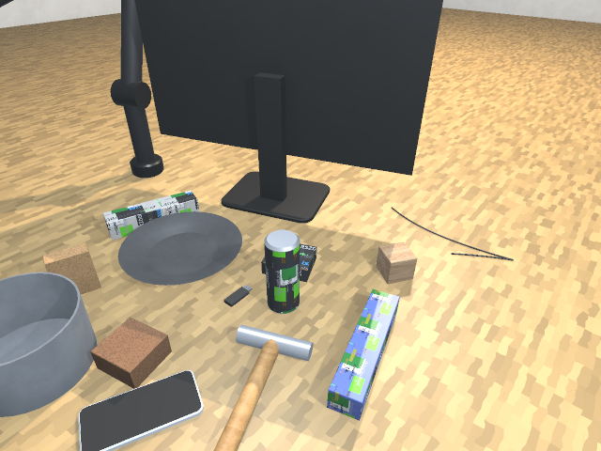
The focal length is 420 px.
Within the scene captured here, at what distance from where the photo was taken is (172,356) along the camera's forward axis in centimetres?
60.6

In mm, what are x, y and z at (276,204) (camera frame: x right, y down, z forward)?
(-53, -47, 932)

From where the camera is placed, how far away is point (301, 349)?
58.8 cm

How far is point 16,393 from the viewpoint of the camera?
1.671 feet

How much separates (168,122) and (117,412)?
65.0 cm

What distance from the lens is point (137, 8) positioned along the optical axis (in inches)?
33.09

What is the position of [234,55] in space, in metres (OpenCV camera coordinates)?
(-0.130, -0.333, 0.823)

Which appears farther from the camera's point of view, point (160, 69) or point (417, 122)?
point (160, 69)

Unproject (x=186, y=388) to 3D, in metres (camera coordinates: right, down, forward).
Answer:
(-0.151, 0.215, 0.554)

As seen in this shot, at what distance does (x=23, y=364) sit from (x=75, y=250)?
22.4 cm

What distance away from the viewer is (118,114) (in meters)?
1.418

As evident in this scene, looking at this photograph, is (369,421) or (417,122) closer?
(369,421)

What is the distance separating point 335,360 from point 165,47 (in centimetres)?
70.1

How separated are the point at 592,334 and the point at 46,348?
2.521ft

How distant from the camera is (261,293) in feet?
2.342

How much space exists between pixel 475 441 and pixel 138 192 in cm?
83.9

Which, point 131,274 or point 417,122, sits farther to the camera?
point 417,122

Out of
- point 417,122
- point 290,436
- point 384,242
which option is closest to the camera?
point 290,436

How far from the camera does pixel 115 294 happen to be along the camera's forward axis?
70.9cm

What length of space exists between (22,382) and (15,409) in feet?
0.160

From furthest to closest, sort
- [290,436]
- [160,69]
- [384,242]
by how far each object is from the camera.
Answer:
[160,69]
[384,242]
[290,436]

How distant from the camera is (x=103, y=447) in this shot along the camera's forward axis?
490 millimetres

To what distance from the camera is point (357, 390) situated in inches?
20.43
